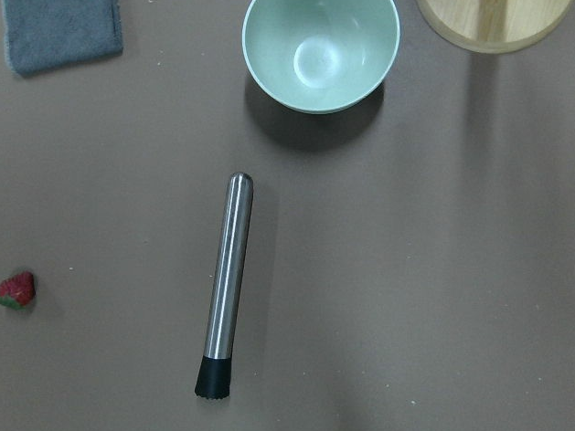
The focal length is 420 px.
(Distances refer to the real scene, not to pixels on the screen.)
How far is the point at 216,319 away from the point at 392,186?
20.5cm

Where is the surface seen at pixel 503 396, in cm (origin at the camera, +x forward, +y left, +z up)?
(37.6, -19.3, -16.2)

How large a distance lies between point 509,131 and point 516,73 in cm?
5.6

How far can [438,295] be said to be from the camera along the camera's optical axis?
0.39 m

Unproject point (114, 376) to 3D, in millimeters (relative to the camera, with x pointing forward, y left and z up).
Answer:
(414, 169, -158)

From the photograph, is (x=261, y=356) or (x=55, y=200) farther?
(x=55, y=200)

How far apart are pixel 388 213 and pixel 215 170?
6.80 inches

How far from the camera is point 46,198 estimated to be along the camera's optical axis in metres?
0.43

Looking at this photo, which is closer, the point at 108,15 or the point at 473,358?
the point at 473,358

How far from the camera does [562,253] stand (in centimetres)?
37.9

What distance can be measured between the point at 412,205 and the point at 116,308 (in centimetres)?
30.4

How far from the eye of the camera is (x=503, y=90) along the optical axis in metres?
0.39

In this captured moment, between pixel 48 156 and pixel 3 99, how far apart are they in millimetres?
83

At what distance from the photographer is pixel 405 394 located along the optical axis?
38.5 cm

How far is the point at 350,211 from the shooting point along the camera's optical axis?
15.81 inches

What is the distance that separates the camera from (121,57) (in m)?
0.44

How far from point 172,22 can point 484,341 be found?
17.10 inches

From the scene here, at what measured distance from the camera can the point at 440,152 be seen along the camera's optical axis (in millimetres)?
397

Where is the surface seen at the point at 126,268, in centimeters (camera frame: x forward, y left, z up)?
(42.1, 16.0, -5.2)

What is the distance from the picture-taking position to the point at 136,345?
1.358 feet
